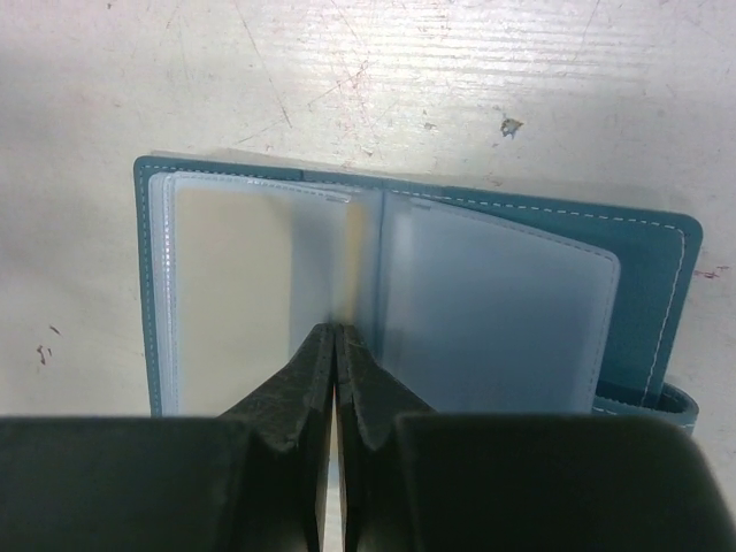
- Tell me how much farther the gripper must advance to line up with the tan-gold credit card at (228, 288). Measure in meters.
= 0.014
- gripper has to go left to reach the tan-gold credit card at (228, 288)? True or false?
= True
